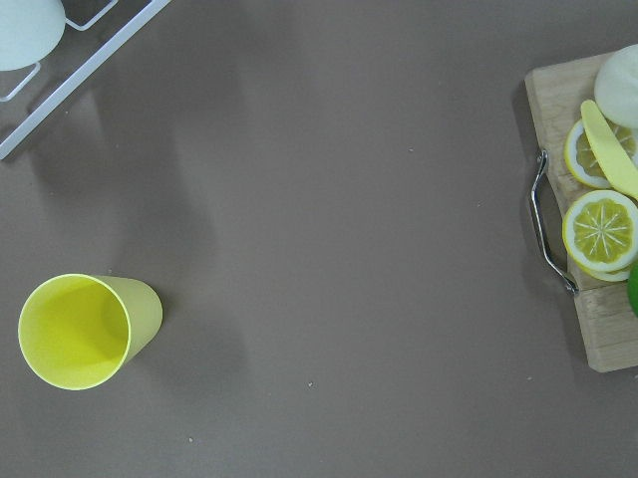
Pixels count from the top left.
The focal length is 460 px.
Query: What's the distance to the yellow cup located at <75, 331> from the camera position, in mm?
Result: 349 mm
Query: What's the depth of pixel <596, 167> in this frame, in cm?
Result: 34.4 cm
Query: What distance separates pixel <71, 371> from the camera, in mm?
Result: 318 mm
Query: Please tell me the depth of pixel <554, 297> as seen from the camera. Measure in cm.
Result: 36.5 cm
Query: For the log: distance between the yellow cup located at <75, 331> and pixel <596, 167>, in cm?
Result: 40.9 cm
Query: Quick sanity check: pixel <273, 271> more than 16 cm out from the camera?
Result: yes
